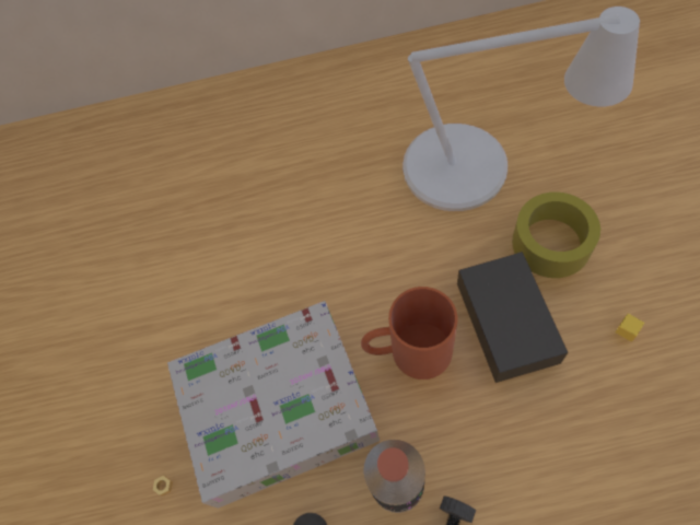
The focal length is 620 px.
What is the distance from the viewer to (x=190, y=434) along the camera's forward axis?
71.3cm

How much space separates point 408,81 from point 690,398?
61.3 centimetres

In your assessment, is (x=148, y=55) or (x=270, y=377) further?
(x=148, y=55)

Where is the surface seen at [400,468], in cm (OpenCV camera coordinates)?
(4.9, 19.8, 59.2)

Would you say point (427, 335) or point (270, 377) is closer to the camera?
point (270, 377)

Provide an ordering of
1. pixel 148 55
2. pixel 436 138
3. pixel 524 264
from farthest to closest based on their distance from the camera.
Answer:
pixel 148 55 > pixel 436 138 > pixel 524 264

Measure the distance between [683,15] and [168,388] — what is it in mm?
985

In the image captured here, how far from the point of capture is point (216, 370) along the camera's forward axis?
745 millimetres

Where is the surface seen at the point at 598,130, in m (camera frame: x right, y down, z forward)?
(0.372, -0.197, 0.922)

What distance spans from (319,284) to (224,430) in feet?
0.780

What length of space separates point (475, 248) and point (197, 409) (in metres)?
0.421

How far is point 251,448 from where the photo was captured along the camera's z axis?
0.699 meters

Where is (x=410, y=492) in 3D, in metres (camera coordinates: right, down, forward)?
(0.061, 0.230, 0.616)

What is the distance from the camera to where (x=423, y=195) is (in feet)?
2.890

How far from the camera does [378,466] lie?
59.4 centimetres

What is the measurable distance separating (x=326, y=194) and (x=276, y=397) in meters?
0.329

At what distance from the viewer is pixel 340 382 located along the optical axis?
28.48 inches

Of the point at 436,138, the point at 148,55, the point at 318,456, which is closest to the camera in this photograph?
the point at 318,456

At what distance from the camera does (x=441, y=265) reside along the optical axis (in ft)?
2.778

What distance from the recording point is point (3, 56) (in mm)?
931

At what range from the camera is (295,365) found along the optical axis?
738 mm

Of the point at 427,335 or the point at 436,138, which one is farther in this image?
the point at 436,138

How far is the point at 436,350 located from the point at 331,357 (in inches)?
5.14
